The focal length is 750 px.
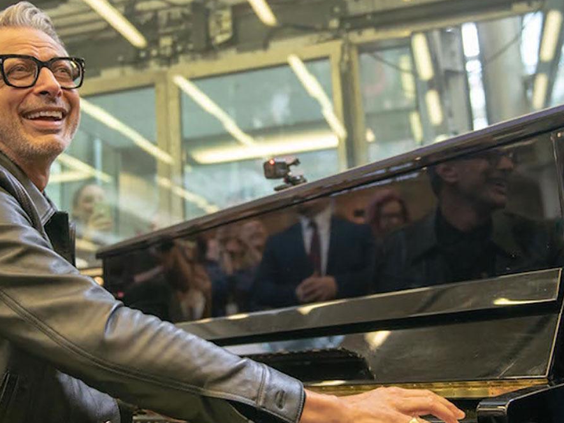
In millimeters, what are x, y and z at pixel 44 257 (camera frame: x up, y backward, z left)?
(-78, -1249, 399)

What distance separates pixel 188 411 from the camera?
1.21 m

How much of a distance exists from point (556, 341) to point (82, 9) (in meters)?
3.81

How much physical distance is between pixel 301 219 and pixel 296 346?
0.41 metres

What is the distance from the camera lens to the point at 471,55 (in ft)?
14.0

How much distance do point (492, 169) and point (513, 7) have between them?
254 centimetres

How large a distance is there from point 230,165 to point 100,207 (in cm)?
88

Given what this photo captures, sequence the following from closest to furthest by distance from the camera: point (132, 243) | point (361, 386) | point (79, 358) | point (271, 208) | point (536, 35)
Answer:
1. point (79, 358)
2. point (361, 386)
3. point (271, 208)
4. point (132, 243)
5. point (536, 35)

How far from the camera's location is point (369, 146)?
14.6 feet

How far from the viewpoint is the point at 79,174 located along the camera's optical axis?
490cm

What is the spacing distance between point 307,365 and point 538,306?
616 millimetres

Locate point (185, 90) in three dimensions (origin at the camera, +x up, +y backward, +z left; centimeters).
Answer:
(78, -482, 62)

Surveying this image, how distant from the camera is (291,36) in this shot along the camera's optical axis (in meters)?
4.59

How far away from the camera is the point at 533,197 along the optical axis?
1845 mm

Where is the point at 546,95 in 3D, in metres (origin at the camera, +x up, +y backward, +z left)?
(0.63, -4.20, -1.44)

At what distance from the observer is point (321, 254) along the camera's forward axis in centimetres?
238

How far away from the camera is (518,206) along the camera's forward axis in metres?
1.88

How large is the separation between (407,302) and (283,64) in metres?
2.87

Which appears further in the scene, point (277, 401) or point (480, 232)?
point (480, 232)

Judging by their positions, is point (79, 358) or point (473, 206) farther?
point (473, 206)

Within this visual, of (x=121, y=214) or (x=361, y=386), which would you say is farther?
(x=121, y=214)

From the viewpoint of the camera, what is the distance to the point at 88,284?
123 centimetres

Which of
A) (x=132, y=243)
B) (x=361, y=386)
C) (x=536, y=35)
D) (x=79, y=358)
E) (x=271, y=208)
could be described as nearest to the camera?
(x=79, y=358)
